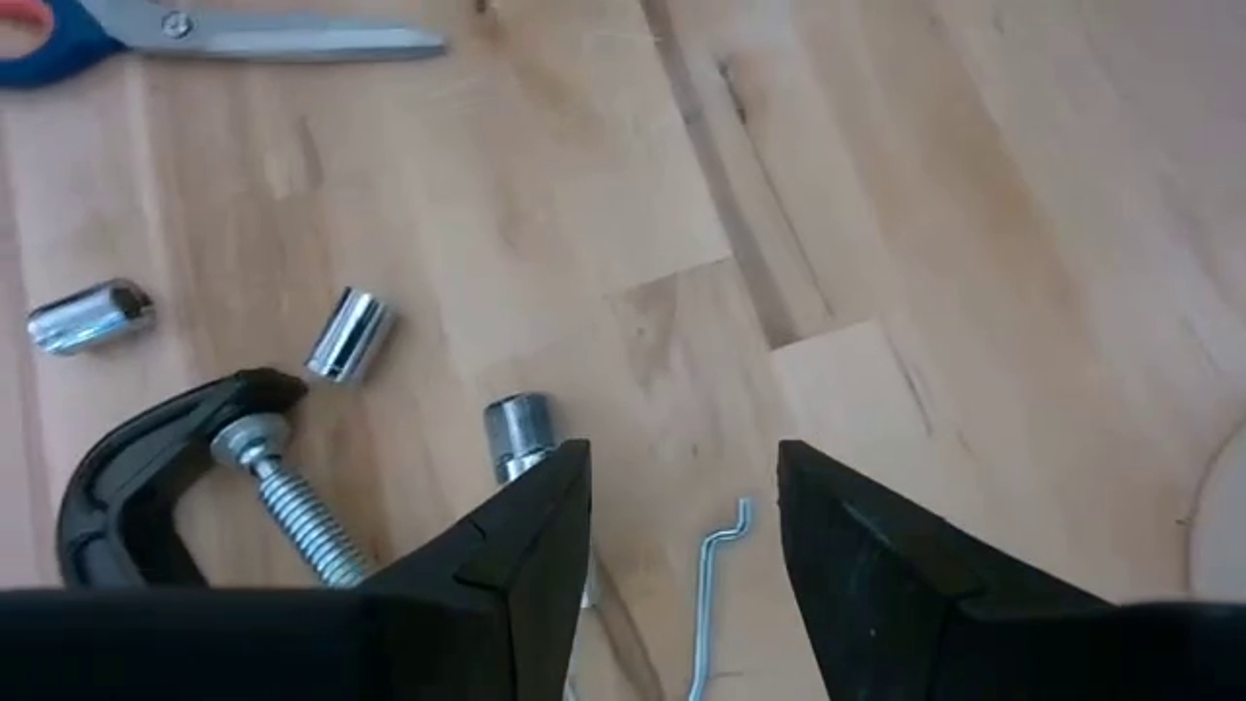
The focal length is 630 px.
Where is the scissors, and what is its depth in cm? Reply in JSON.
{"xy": [123, 28], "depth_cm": 21.3}
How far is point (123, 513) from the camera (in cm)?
17.1
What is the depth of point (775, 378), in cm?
17.9
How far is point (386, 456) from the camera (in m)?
0.18
